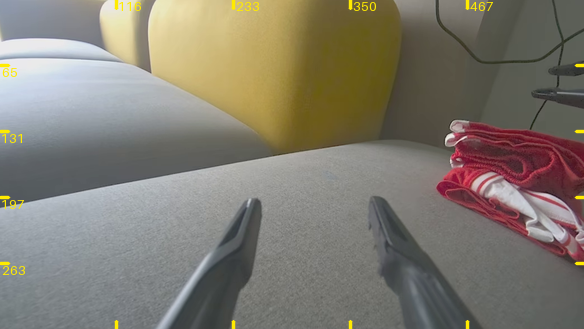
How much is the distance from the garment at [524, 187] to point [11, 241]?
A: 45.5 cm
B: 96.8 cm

A

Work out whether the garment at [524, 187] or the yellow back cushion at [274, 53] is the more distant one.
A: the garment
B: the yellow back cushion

B

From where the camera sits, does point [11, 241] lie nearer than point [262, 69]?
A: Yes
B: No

A

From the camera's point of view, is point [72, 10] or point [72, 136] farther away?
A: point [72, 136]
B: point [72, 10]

B

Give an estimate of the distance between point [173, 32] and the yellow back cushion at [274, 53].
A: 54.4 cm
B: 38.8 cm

A

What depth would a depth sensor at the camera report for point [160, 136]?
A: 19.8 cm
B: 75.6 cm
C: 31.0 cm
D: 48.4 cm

D

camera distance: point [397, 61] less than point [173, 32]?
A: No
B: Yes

B

